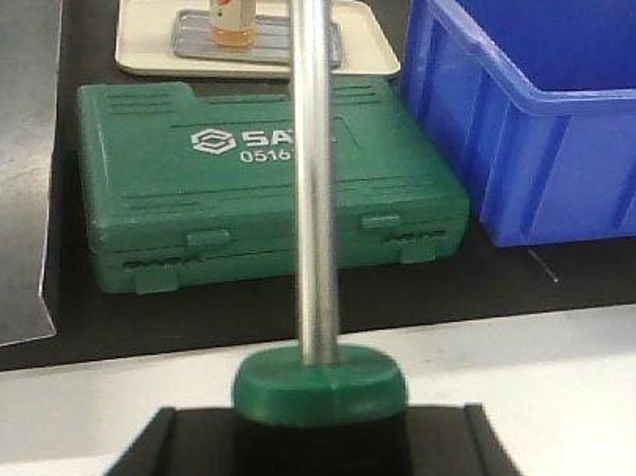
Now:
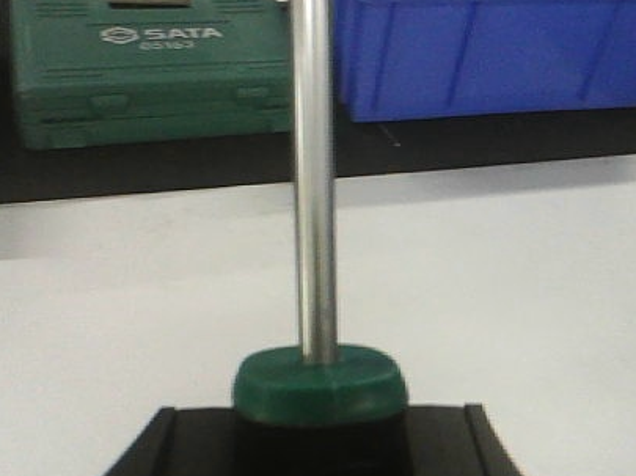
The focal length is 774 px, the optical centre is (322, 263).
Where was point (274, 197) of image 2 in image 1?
[403, 344]
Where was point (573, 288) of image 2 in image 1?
out of view
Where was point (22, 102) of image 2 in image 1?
[101, 243]
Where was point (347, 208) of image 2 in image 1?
[497, 361]
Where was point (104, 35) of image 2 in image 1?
[195, 141]
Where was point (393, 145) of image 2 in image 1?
[545, 276]
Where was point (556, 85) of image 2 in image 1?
out of view
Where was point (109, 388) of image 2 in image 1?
out of view
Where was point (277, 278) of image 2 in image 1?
out of view
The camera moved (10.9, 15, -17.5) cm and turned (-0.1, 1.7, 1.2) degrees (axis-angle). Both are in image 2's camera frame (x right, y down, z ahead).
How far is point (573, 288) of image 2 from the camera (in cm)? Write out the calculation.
Match in image 1: out of view, so can't triangulate
Depth ≈ 79.8 cm
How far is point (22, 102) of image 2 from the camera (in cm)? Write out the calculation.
Match in image 1: (101, 243)
Lens distortion: small
With the camera's turn undone = (101, 243) rotated by (0.1, -1.7, -1.2) degrees = (76, 246)
Parallax in y = 246 - 102 = 144 px
Pixels from centre = 246 - 263 = -17 px
Depth = (focal length · move down - pixels from centre · move ahead) / parallax = (774 · 15 - (-17) · (-17.5)) / 144 = (11610 - 297.5) / 144 = 11312.5 / 144 = 78.6 cm
